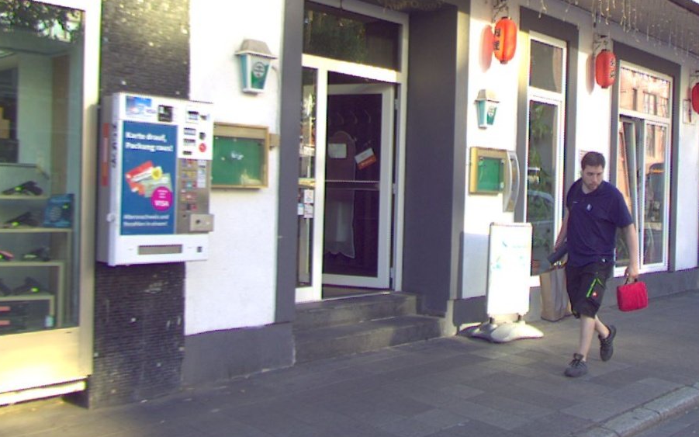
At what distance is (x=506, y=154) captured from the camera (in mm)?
7940

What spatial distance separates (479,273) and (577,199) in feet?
5.97

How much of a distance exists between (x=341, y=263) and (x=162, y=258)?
5.26 metres

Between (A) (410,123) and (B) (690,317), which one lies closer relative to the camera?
(A) (410,123)

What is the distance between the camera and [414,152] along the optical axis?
7923 millimetres

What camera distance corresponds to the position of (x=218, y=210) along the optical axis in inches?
226

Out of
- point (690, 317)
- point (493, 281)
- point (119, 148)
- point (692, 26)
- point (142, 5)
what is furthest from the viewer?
point (692, 26)

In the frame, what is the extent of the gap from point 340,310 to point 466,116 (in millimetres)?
2262

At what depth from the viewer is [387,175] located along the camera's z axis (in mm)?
8034

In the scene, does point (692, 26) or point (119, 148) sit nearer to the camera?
point (119, 148)

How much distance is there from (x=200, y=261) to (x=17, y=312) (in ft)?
4.16

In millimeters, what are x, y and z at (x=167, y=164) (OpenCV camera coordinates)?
(-1161, -338, 5021)

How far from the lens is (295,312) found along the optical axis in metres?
6.64

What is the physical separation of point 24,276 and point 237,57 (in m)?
2.08

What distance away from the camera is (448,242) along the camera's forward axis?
301 inches

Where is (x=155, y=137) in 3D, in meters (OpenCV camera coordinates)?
(-1.21, -0.49, 4.91)

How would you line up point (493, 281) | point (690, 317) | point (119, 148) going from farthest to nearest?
point (690, 317) → point (493, 281) → point (119, 148)

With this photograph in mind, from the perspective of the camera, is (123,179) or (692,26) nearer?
(123,179)

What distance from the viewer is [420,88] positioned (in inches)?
311

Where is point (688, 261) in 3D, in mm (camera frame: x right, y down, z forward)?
(5274, 644, 11643)

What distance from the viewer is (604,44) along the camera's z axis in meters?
9.52

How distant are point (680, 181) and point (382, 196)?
18.6 ft

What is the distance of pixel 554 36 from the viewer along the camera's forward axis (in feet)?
28.8
